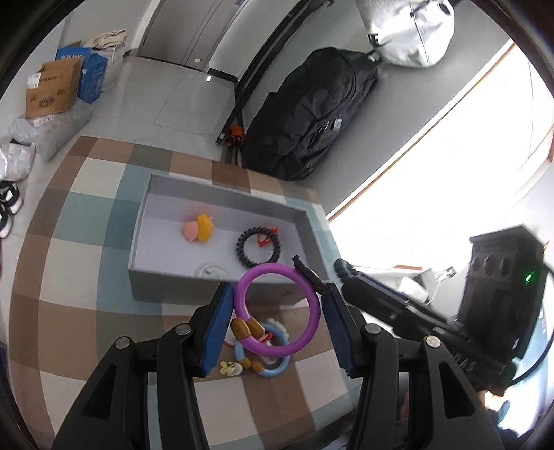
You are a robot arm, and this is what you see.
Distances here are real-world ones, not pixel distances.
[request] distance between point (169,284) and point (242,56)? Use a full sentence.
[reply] The segment joining point (169,284) and point (242,56) has a length of 248.6 cm.
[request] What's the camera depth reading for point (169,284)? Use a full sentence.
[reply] The estimated depth of point (169,284) from the camera is 13.6 cm.
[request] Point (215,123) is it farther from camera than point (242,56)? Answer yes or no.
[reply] no
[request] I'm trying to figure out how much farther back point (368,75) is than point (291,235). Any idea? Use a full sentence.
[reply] The distance from the camera to point (368,75) minus the distance to point (291,235) comes out to 10.4 cm.
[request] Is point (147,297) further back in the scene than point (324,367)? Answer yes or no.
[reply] no
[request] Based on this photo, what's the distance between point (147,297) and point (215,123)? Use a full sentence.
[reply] Point (147,297) and point (215,123) are 134.6 cm apart.
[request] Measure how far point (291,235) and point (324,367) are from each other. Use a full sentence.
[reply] Point (291,235) and point (324,367) sit about 17.0 cm from each other.
